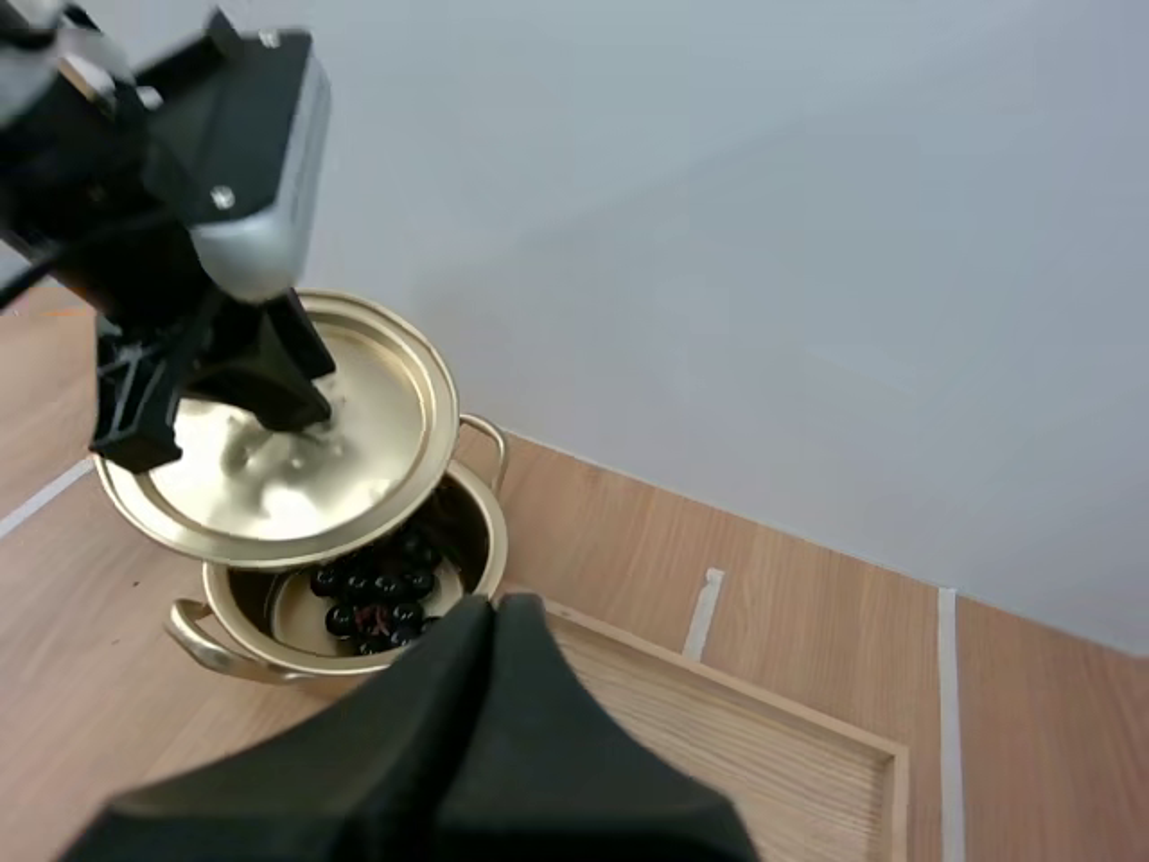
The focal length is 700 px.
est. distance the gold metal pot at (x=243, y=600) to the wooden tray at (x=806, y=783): 32.4 centimeters
